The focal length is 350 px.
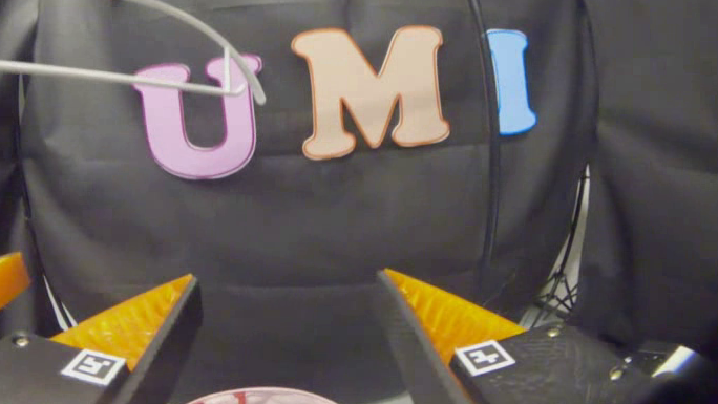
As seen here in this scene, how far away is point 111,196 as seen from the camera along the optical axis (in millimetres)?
614

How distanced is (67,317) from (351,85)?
1024mm

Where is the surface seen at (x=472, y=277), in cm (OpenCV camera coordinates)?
(32.6, 24.8, 89.8)

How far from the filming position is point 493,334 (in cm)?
10.2

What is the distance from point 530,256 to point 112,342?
1.11 metres

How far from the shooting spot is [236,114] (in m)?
0.65

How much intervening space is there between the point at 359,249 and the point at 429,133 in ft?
1.12

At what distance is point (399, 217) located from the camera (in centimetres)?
79.2

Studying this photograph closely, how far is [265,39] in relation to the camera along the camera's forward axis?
0.61m

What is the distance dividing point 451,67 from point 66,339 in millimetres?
837

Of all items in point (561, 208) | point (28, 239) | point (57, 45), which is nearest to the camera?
point (57, 45)

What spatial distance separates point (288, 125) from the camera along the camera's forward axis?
67.6 centimetres

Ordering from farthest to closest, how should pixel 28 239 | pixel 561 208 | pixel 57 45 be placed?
pixel 561 208 > pixel 28 239 > pixel 57 45

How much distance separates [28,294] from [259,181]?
0.68m

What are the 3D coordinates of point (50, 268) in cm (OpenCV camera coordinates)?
(-76.4, 25.3, 59.0)

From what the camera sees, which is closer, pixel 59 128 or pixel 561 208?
pixel 59 128

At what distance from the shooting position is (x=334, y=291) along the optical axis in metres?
0.81

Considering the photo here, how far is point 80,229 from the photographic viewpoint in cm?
60.1

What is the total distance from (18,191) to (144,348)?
890mm

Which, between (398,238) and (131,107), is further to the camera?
(398,238)

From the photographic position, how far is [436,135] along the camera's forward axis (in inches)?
30.01

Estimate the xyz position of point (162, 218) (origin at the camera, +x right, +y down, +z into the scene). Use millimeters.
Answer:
(-441, 60, 676)
